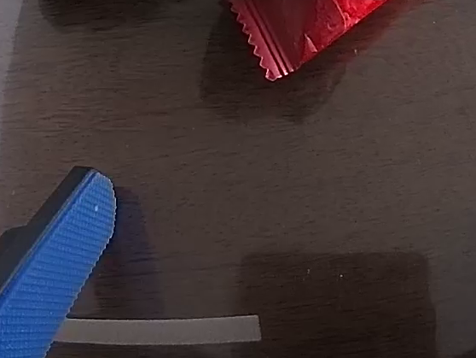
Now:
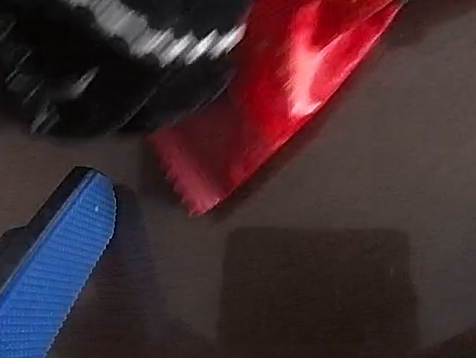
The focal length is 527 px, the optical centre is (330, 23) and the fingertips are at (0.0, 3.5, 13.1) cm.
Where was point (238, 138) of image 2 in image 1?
[313, 12]
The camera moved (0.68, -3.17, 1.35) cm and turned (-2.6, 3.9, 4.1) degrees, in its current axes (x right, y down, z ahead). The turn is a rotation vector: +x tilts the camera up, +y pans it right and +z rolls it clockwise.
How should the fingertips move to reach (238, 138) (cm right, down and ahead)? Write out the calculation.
In image 1: (313, 12)
Lens distortion: small
With the camera's turn undone = (313, 12) rotated by (2.6, -3.9, -4.1) degrees = (275, -10)
Shift in y = -10 - 138 = -148 px
Pixels from centre = -10 - 23 = -33 px
Depth = (focal length · move down - pixels from centre · move ahead) / shift = (527 · (-3.17) - (-33) · 1.35) / (-148) = (-1670.59 - (-44.55)) / (-148) = -1626.04 / (-148) = 11.0 cm
Right of the camera = (x - centre x) · depth / focal length = (238 - 330) · 11.0 / 527 = -1.9 cm
Down from the camera = (y - centre y) · depth / focal length = (138 - 23) · 11.0 / 527 = 2.4 cm
Offset = (right, down, depth) - fingertips = (-1.9, 2.4, 11.0) - (0.0, 3.5, 13.1) = (-1.9, -1.1, -2.1) cm
If I closed now, would that point be between the fingertips? maybe
